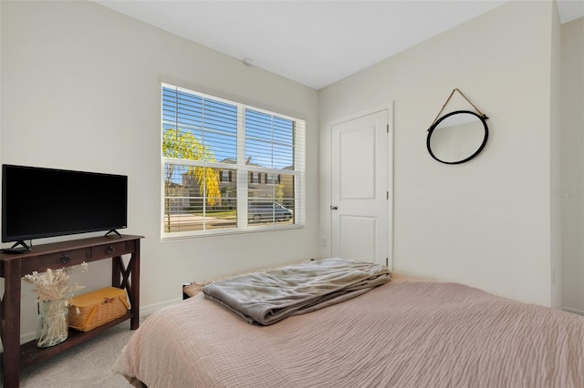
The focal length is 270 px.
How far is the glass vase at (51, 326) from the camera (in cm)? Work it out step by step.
Edges: (52, 301), (52, 346)
Physical size ~ 28.3 cm
Size in pixels = 346 - 301 = 45 px
Depth = focal length * physical size / size in pixels = 270 * 28.3 / 45 = 169.8 cm
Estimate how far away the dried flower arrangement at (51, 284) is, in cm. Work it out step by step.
Edges: (22, 279), (87, 267)
Physical size ~ 40.9 cm
Size in pixels = sqrt((87 - 22)**2 + (279 - 267)**2) = 66 px
Depth = focal length * physical size / size in pixels = 270 * 40.9 / 66 = 167.3 cm
